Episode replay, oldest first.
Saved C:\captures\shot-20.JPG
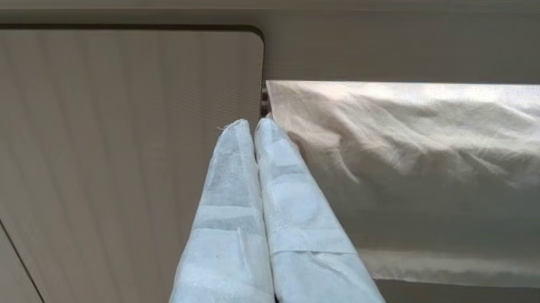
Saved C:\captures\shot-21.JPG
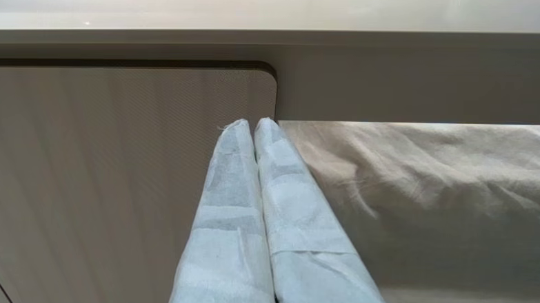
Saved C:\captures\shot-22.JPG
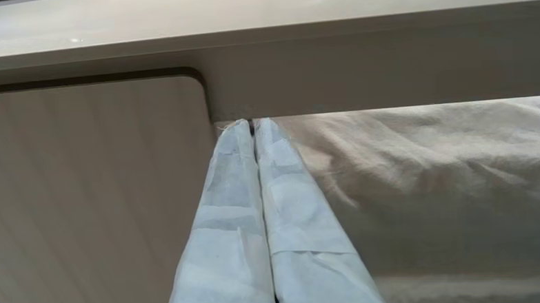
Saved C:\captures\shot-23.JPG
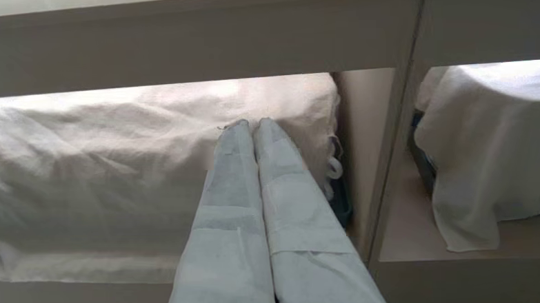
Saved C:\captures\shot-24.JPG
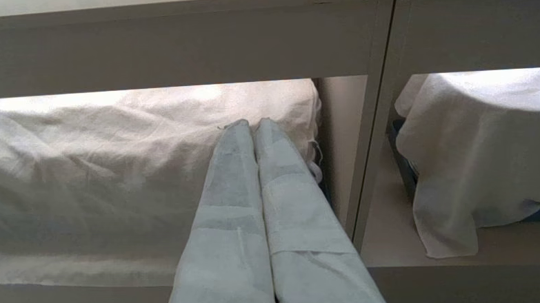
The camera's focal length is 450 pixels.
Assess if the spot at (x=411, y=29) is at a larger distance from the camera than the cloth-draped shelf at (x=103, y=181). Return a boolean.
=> False
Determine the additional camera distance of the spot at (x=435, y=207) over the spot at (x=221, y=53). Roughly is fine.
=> 34 centimetres.
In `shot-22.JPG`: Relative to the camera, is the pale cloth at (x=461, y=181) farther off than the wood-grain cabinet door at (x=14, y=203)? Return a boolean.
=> True
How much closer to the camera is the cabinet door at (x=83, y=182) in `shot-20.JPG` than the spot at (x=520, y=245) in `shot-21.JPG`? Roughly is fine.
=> 14 centimetres.
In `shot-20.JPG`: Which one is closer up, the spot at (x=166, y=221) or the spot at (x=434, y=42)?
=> The spot at (x=434, y=42).
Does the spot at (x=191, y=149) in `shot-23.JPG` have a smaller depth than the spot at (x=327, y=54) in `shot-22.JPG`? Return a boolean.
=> False
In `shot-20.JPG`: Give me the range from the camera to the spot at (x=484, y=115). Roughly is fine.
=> 84 centimetres.
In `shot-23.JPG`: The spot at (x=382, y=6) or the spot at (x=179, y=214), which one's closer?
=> The spot at (x=382, y=6).
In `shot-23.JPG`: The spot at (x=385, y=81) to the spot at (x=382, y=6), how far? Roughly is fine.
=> 12 centimetres.
